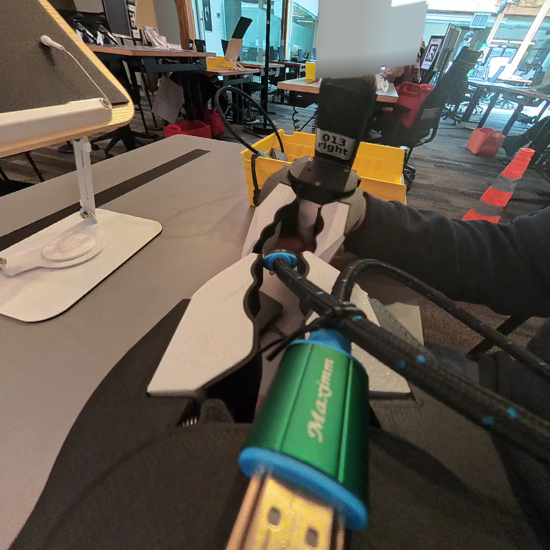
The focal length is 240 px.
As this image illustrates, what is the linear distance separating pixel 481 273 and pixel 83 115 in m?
0.52

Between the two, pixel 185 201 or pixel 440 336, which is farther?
pixel 440 336

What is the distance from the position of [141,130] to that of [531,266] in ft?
13.67

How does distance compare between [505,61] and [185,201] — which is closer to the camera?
[185,201]

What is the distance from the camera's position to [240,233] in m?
0.43

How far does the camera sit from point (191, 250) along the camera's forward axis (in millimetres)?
385

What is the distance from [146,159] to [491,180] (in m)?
3.65

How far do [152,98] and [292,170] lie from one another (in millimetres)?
4396

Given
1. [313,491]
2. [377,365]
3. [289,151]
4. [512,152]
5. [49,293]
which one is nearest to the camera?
[313,491]

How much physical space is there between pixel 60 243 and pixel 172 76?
3.66 metres

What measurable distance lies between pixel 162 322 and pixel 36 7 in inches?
18.73

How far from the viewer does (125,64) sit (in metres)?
2.48

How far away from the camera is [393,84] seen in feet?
6.95

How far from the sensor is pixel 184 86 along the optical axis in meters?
2.77

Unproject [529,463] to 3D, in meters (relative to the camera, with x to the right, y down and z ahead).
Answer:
(0.193, 0.143, 0.181)

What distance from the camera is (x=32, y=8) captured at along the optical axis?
297mm

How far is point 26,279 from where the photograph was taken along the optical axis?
1.035ft

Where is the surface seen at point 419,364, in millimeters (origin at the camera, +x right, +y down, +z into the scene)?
(29, 18, 47)

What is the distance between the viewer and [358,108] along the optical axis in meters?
0.20

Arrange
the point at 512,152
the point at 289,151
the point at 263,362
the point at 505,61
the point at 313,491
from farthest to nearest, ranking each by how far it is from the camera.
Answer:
the point at 505,61
the point at 512,152
the point at 289,151
the point at 263,362
the point at 313,491

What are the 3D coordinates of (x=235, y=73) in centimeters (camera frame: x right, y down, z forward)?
(-46.1, -237.2, 286.7)

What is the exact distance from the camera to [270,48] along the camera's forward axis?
196.40 inches

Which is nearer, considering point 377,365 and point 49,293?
point 377,365
